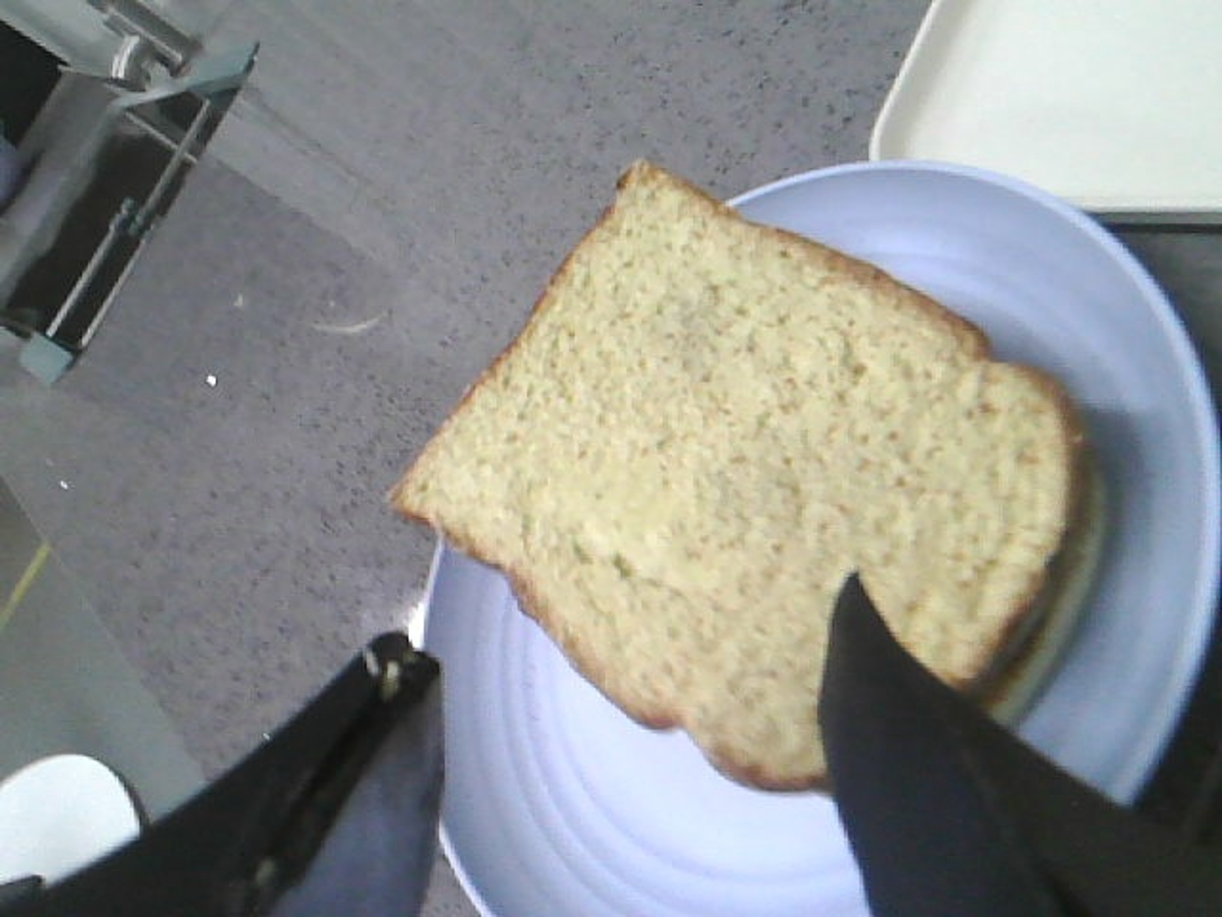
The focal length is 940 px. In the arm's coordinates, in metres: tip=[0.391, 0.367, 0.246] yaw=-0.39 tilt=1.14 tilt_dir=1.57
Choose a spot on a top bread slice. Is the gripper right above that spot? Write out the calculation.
Top bread slice: pixel (728, 419)
Where the gripper would land: (1021, 865)
Error right in the picture ~ -0.020 m
Error up in the picture ~ 0.089 m
Picture right, in the arm's axes = (cos(yaw), sin(yaw)) = (cos(-0.39), sin(-0.39)) = (0.925, -0.380)
Picture up, in the arm's axes = (-sin(yaw), cos(yaw)) = (0.380, 0.925)
Move = error right * picture right + error up * picture up = -0.020 * (0.925, -0.380) + 0.089 * (0.380, 0.925) = (0.015, 0.090) m
Target = tip + move = (0.391, 0.367) + (0.015, 0.090) = (0.406, 0.457) m
Distance to move = sqrt(0.015**2 + 0.090**2) = 0.091 m
Lined up (within 0.02 m)? 0.091 >= 0.02, so no
